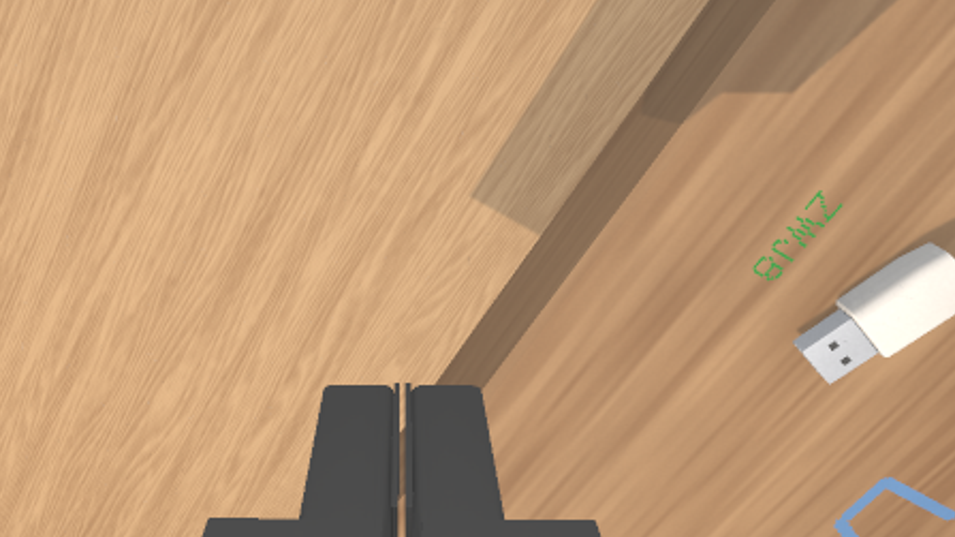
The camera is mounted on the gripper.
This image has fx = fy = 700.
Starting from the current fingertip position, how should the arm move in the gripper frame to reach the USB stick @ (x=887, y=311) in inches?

right: 3.9 in, up: 0.2 in and forward: 1.1 in

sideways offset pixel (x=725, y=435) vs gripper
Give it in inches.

right: 3.1 in

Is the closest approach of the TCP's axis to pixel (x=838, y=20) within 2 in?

nope

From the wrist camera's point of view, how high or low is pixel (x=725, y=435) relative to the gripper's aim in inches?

down: 1.3 in

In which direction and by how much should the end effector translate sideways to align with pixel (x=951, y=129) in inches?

right: 4.2 in

